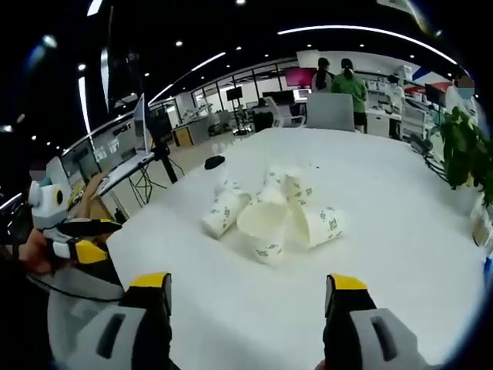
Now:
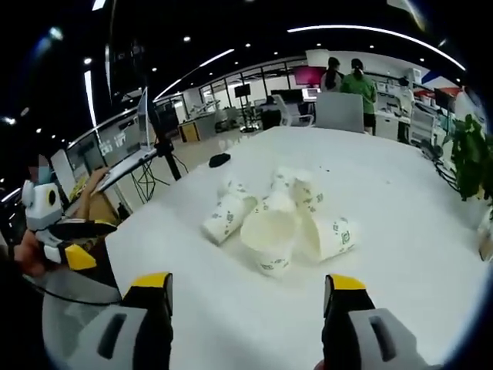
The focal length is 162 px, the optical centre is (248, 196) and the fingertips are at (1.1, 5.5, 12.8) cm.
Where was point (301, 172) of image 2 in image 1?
[291, 168]
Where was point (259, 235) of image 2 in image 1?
[254, 223]
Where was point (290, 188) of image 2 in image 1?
[281, 184]
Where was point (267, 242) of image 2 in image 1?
[262, 230]
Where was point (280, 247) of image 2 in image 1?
[273, 235]
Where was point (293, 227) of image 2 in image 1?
[284, 218]
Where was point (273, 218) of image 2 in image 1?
[266, 210]
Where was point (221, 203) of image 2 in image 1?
[218, 199]
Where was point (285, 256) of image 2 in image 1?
[278, 242]
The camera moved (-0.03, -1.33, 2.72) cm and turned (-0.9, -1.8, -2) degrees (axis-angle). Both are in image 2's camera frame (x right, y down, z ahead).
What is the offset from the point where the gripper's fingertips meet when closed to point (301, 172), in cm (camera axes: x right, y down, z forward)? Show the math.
Same point in image 1: (291, 168)
Lens distortion: small
Without the rotation = (291, 168) rotated by (0.9, 1.8, 2) degrees = (298, 167)
Parallax in y = 167 - 172 = -5 px, too small to triangulate
Depth ~ 30.5 cm
Right of the camera ~ 10.6 cm
Down from the camera ~ -4.8 cm
From the fingertips = (right, down, depth) - fingertips = (10.6, -4.8, 30.5) - (1.1, 5.5, 12.8) = (9.5, -10.3, 17.7) cm
Would the fingertips close on that exact spot? no
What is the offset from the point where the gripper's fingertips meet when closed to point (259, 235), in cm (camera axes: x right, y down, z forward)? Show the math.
Same point in image 1: (254, 223)
Lens distortion: small
Without the rotation = (254, 223) rotated by (0.9, 1.8, 2) degrees = (258, 221)
Parallax in y = 221 - 235 = -14 px
Pixels from centre = 221 - 196 = 25 px
Depth = (focal length * move down - pixels from centre * move ahead) / parallax = (162 * (-1.33) - 25 * 2.72) / (-14) = (-215.46 - 68) / (-14) = -283.46 / (-14) = 20.2 cm
Right of the camera ~ 1.5 cm
Down from the camera ~ 5.0 cm
From the fingertips = (right, down, depth) - fingertips = (1.5, 5.0, 20.2) - (1.1, 5.5, 12.8) = (0.4, -0.5, 7.4) cm
Would the fingertips close on that exact spot? no
